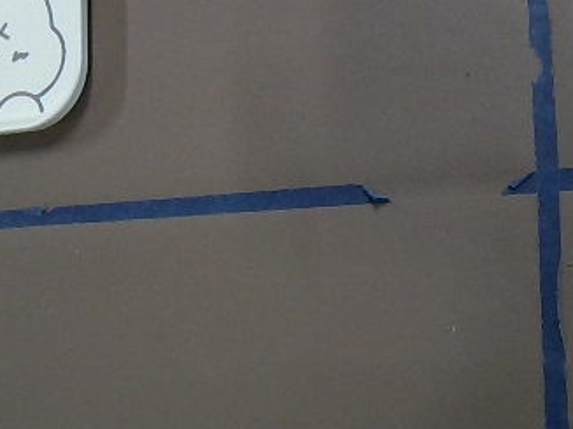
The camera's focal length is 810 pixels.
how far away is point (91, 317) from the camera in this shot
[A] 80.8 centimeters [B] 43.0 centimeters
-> B
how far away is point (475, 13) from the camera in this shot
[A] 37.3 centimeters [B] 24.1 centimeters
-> A
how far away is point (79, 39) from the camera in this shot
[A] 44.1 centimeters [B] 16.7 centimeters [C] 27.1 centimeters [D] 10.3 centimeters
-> A
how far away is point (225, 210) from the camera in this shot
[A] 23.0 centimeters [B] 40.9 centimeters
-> B
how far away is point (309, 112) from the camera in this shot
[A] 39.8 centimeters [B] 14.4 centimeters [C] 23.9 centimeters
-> A
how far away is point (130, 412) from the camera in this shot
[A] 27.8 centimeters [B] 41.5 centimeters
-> B
